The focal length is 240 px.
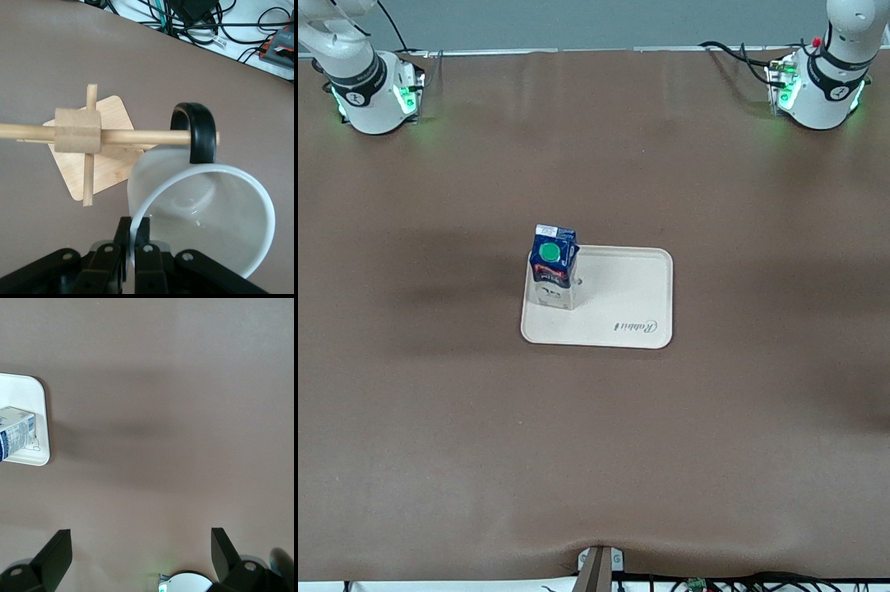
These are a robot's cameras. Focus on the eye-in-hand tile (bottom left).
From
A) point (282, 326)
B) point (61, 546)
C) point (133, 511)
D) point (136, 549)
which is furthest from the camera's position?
point (136, 549)

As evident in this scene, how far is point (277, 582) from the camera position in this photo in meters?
0.10

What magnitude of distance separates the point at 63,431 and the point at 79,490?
161 millimetres

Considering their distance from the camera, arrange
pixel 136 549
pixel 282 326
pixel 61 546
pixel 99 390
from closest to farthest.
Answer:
pixel 61 546, pixel 282 326, pixel 99 390, pixel 136 549

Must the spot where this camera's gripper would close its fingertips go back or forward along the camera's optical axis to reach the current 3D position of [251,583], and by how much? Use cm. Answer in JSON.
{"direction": "back", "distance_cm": 7.3}

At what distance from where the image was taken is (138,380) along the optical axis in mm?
489

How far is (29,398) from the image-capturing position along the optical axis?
21.41 inches

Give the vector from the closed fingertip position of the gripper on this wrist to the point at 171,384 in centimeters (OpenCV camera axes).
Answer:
(5.4, -18.4, 31.4)

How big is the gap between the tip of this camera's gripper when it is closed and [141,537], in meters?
0.52

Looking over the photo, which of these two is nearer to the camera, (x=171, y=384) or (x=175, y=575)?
(x=171, y=384)

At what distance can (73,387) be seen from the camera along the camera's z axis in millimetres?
520

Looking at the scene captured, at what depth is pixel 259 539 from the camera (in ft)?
1.89

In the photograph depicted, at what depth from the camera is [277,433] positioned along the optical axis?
0.47 meters

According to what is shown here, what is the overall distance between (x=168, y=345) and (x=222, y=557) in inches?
16.37

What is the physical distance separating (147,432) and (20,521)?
19.24 inches

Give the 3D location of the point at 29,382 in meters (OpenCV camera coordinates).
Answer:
(-0.257, -0.137, 0.529)

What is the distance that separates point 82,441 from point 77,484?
12.3cm

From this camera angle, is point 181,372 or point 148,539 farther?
point 148,539

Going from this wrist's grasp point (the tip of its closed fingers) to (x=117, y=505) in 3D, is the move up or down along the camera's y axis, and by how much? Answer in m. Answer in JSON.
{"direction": "down", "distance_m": 0.098}

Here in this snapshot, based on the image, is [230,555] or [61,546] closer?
[230,555]

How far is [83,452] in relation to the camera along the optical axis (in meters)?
0.58

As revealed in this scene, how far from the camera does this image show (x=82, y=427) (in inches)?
21.73

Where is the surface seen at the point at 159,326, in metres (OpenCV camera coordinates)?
(0.023, -0.223, 0.444)

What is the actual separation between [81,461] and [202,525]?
342 mm

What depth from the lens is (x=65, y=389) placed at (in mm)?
527

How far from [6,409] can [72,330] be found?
23.4cm

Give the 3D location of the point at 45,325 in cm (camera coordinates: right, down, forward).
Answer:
(-20.4, -24.1, 48.3)
